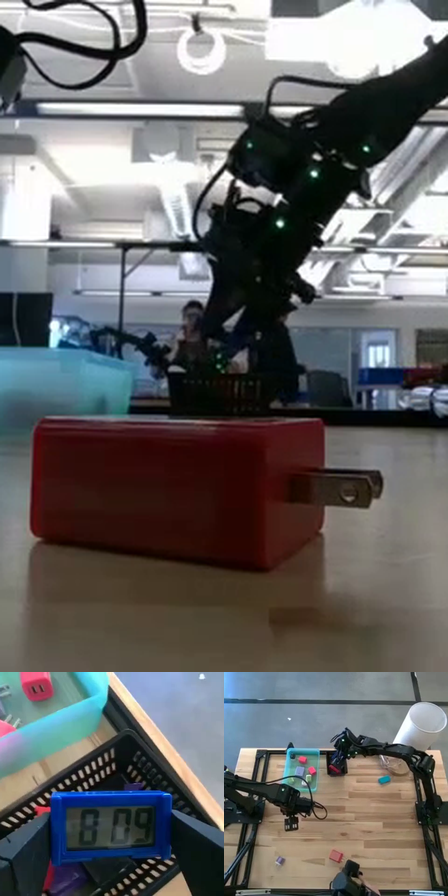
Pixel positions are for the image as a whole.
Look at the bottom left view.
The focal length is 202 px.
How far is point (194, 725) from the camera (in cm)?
115.7
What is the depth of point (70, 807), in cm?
9.3
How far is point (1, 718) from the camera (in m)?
0.244
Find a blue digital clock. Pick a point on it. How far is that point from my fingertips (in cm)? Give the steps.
Where the fingertips would meet: pixel (114, 818), depth ≈ 10.9 cm
Blue digital clock: pixel (109, 824), depth ≈ 9.4 cm
Ahead = object depth - fingertip depth = 9.4 - 10.9 = -1.5 cm
Right of the fingertips ≈ -0.4 cm
Down from the fingertips ≈ 0.0 cm
Straight-line distance = sqrt(ahead^2 + right^2 + down^2) = sqrt((-1.5)^2 + (-0.4)^2 + 0.0^2) = 1.6 cm
